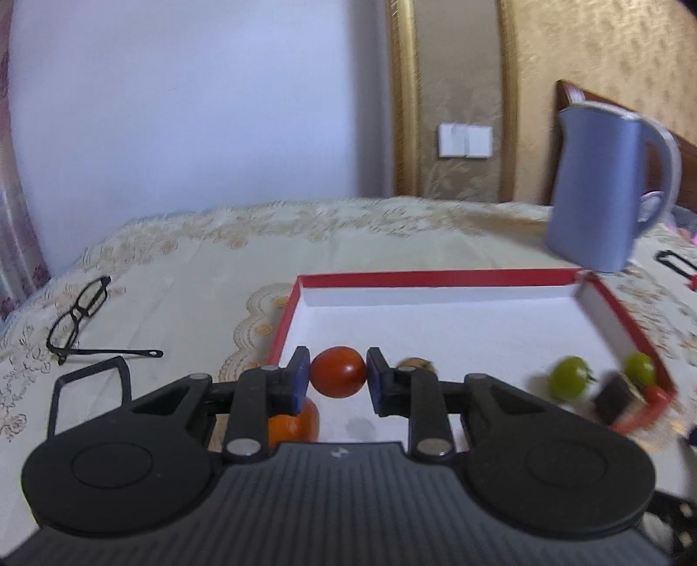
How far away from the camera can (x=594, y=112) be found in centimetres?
28.1

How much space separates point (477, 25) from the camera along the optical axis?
64.4cm

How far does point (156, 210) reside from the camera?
0.82 m

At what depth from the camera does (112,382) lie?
0.738ft

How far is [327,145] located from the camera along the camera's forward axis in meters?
0.84

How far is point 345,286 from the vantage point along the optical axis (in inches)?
11.97

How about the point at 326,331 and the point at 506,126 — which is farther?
the point at 506,126

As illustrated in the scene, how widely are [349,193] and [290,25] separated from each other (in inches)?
20.17

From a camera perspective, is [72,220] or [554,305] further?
[72,220]

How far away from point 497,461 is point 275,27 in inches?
37.04

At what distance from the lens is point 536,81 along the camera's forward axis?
2.534ft

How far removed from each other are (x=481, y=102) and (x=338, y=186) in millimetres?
481

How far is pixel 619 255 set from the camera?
0.33 meters

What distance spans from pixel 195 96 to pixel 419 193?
2.183ft

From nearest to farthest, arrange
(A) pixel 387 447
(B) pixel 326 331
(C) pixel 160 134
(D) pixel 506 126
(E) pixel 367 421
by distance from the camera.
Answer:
1. (A) pixel 387 447
2. (E) pixel 367 421
3. (B) pixel 326 331
4. (C) pixel 160 134
5. (D) pixel 506 126

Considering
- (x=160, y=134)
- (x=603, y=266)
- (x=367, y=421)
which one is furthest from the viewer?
(x=160, y=134)

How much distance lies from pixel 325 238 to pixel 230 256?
13.6 cm

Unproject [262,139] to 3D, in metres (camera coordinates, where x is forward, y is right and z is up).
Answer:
(0.798, -0.207, 0.362)

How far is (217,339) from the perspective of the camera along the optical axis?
0.28 metres

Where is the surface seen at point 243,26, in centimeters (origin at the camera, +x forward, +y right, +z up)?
(64.4, -25.4, 65.4)

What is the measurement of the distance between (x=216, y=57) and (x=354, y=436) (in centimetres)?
89.4

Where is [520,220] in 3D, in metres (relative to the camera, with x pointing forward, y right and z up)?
(0.510, 0.320, 0.097)

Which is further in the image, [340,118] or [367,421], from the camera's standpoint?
[340,118]
